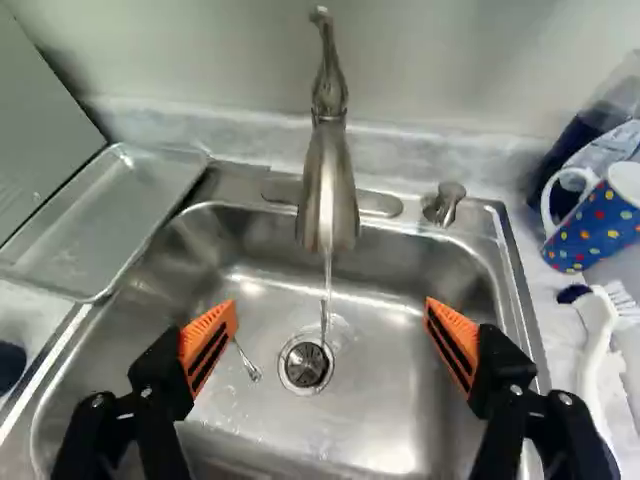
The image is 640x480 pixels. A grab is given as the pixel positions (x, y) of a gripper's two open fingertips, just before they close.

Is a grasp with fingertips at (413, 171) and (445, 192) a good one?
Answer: No

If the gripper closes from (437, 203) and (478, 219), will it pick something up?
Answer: No

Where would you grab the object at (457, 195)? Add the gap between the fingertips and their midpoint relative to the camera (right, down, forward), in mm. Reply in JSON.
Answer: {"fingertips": [[426, 200], [464, 207]], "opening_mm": 59, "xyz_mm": [191, -76, 391]}

